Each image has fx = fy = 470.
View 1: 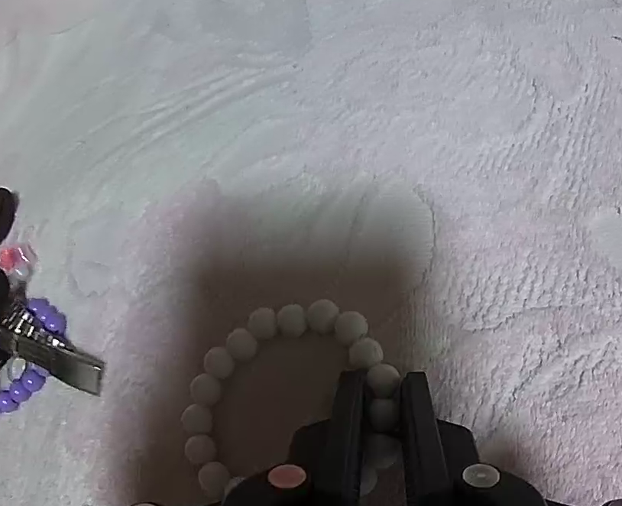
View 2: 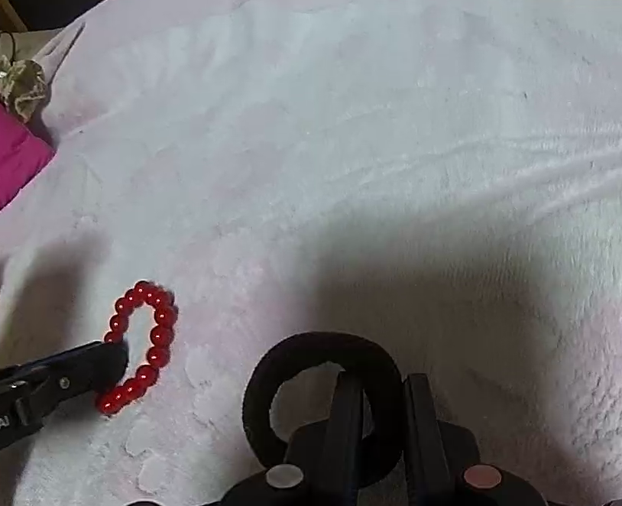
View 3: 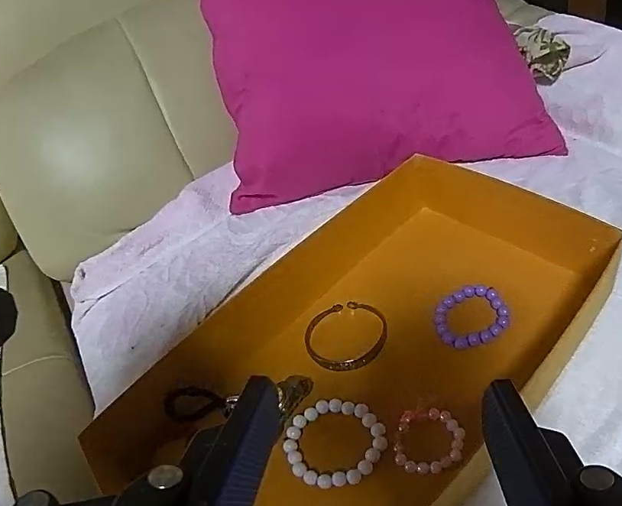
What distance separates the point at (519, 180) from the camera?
~46.0 centimetres
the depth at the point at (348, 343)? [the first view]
~13.6 centimetres
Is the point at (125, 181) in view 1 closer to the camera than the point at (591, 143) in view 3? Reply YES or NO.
YES
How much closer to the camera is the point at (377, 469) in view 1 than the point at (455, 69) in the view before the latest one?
11.3 centimetres
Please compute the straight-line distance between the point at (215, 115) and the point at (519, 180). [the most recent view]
~36.0 centimetres
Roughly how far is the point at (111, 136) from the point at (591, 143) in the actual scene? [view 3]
~60.4 centimetres
